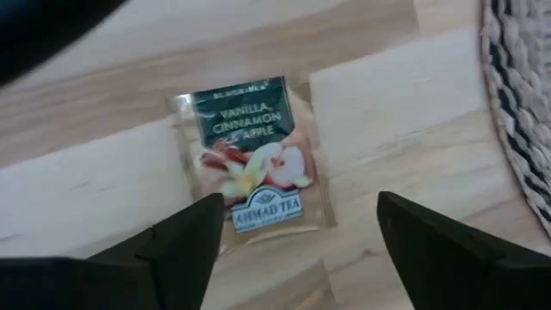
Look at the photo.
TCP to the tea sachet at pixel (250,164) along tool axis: 0.029 meters
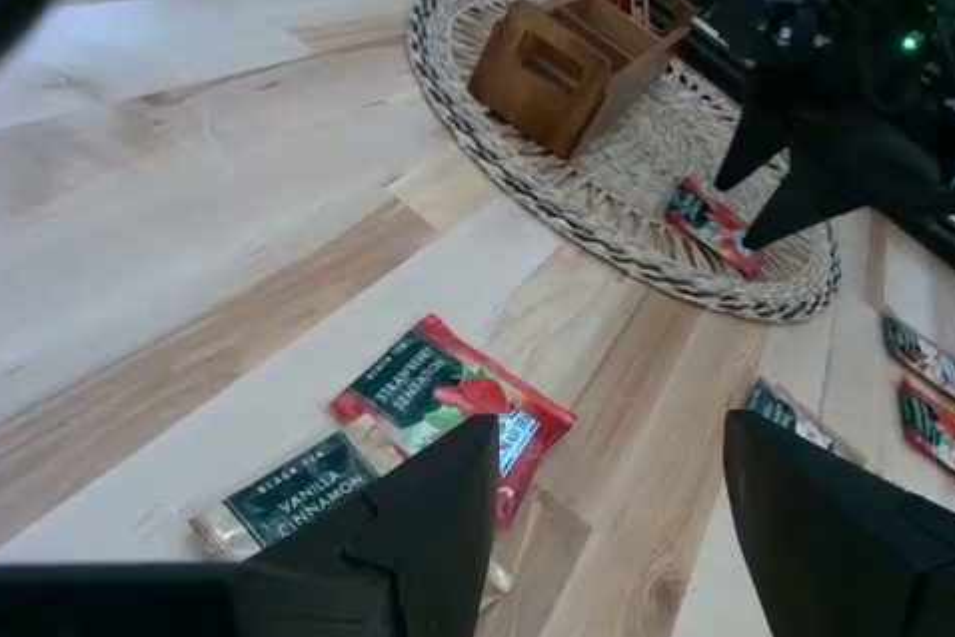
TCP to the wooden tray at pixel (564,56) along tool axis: 0.308 meters
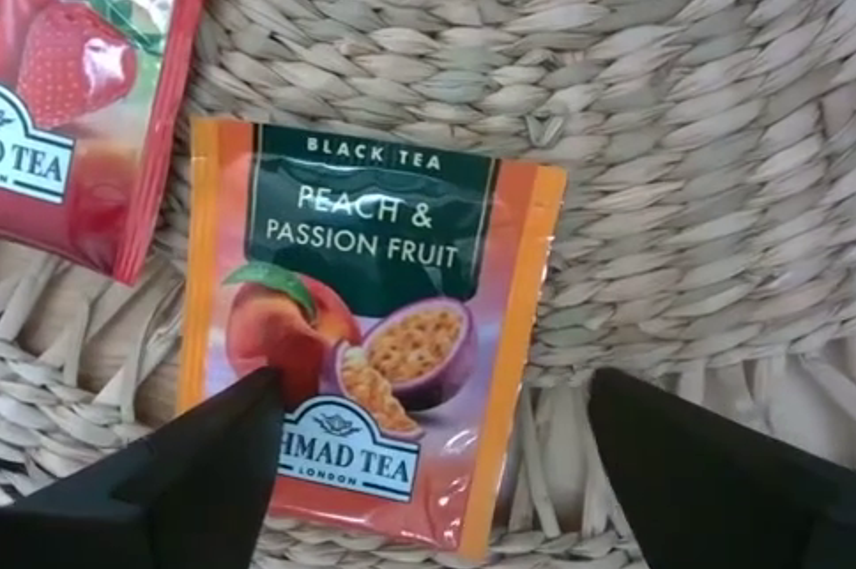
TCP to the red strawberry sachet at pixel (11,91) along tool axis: 0.009 meters
